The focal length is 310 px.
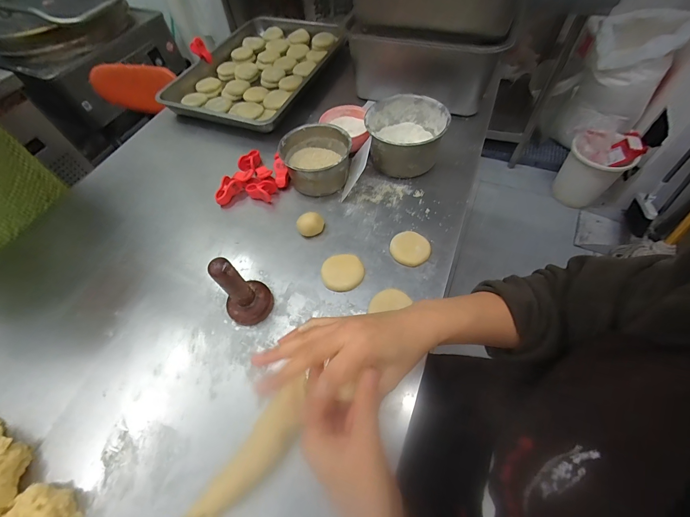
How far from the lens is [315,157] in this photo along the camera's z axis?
0.618 metres

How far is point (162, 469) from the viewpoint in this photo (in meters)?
0.375

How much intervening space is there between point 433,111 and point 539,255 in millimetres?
1265

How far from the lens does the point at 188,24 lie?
5.239 feet

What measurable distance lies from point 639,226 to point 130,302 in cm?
188.9

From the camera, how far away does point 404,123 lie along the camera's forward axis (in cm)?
65.6

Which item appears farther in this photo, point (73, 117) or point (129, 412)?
point (73, 117)

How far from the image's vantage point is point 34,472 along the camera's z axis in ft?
1.274

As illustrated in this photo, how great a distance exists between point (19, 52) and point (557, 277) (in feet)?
6.144

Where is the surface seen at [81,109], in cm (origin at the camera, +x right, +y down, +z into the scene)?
(-110.7, -62.9, 130.6)

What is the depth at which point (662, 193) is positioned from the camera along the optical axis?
1259 millimetres

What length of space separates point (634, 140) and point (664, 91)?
0.302 metres

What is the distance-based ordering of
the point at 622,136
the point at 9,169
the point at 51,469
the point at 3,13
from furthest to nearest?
the point at 622,136
the point at 3,13
the point at 9,169
the point at 51,469

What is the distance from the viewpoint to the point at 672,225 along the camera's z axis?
1.414 metres

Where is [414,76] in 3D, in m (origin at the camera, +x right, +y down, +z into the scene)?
(0.155, -0.409, 0.696)

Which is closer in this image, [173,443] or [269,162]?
[173,443]

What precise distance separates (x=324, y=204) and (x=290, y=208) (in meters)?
0.065

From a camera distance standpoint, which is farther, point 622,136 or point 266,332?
point 622,136

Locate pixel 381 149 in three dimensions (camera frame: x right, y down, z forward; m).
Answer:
(0.068, -0.200, 0.572)

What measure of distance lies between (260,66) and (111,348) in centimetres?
78.2

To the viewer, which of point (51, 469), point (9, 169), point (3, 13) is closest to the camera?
point (51, 469)

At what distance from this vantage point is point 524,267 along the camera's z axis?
1.563 m

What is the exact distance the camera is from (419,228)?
548 millimetres
